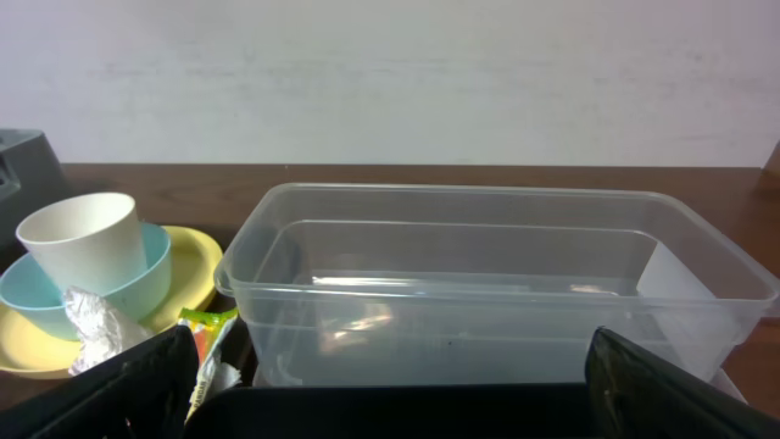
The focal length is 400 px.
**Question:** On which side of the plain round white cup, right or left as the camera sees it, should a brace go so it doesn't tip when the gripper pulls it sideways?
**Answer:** right

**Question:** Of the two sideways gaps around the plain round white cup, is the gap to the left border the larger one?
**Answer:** no

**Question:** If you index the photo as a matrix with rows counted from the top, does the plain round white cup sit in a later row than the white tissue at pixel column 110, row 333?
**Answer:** no

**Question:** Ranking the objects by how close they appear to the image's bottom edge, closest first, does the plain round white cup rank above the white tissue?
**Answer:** no

